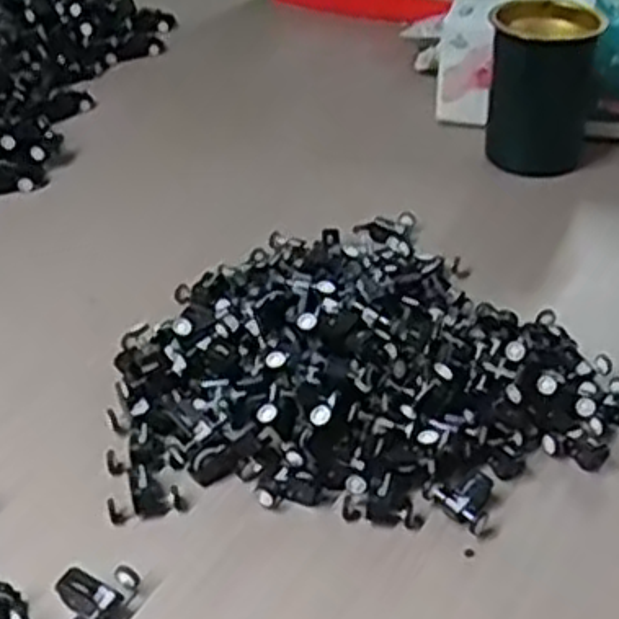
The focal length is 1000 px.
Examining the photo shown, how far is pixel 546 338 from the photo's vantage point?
520mm

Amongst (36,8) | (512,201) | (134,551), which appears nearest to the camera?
(134,551)

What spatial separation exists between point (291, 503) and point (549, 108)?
1.243 ft

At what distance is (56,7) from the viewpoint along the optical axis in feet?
2.865

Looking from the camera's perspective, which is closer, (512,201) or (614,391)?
(614,391)

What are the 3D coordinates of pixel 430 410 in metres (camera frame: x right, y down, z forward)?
(0.057, 0.047, 0.463)

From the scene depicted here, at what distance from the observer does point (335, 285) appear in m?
0.533

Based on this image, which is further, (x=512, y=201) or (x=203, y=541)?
(x=512, y=201)

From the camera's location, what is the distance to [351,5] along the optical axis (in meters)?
0.958

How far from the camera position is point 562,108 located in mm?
699

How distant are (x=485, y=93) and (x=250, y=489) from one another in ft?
1.279

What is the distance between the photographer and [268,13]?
3.278ft

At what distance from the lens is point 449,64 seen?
741 millimetres

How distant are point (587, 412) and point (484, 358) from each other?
2.31 inches

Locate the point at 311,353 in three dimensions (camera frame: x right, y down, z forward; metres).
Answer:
(0.001, 0.022, 0.488)

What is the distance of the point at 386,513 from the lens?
434 mm

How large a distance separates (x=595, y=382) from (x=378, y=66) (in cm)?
46.7

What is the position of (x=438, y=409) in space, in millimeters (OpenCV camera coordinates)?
(60, 47, 463)

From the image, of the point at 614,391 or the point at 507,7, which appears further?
the point at 507,7

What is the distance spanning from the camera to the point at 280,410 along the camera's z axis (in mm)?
456

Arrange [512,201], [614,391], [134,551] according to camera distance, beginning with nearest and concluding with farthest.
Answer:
[134,551] < [614,391] < [512,201]

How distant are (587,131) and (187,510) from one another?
43.2 centimetres

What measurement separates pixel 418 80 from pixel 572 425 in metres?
0.449
